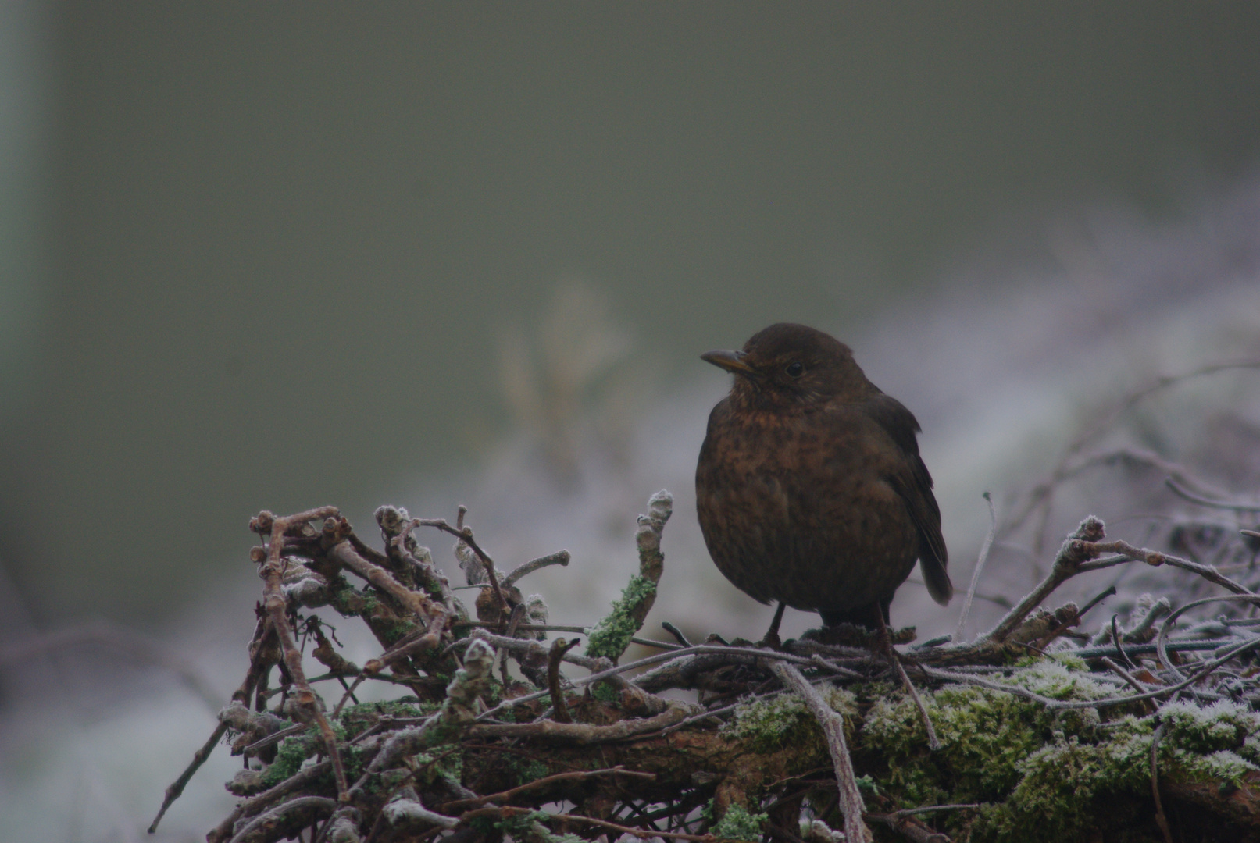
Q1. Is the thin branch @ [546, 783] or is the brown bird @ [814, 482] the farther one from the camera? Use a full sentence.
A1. Between the thin branch @ [546, 783] and the brown bird @ [814, 482], the greater distance from the camera belongs to the brown bird.

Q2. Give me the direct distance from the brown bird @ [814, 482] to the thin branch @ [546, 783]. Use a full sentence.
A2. The 3D distance between the brown bird @ [814, 482] and the thin branch @ [546, 783] comes to 270 millimeters.

